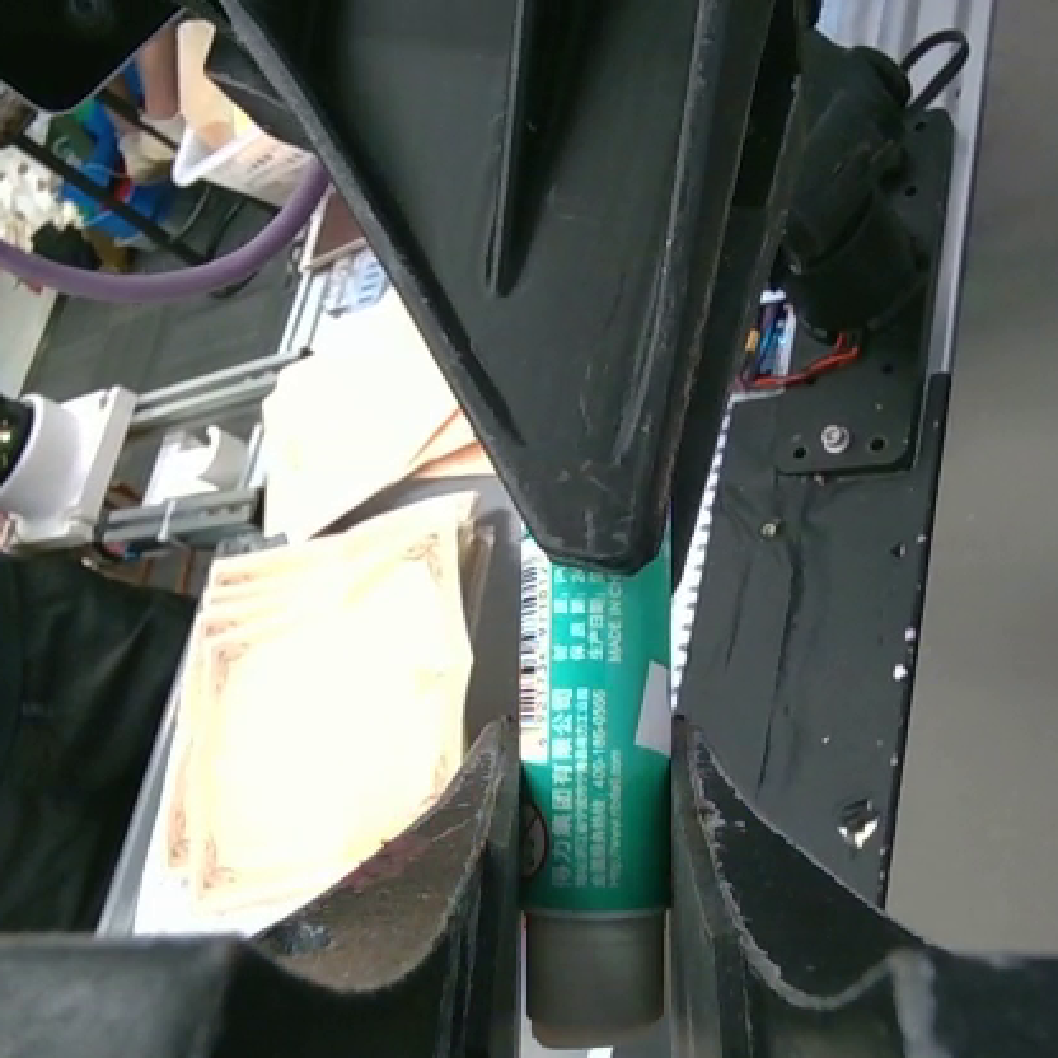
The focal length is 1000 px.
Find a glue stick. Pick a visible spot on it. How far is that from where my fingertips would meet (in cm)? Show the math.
Where the fingertips would meet: pixel (608, 746), depth: about 14.9 cm
Glue stick: pixel (596, 629), depth: about 11.5 cm
Ahead = object depth - fingertip depth = 11.5 - 14.9 = -3.4 cm
Right of the fingertips: about -0.1 cm
Down from the fingertips: about -1.8 cm
Distance = sqrt(ahead^2 + right^2 + down^2) = sqrt((-3.4)^2 + (-0.1)^2 + (-1.8)^2) = 3.8 cm
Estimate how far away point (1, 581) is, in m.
0.864
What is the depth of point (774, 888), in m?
0.087
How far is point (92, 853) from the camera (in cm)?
87.0
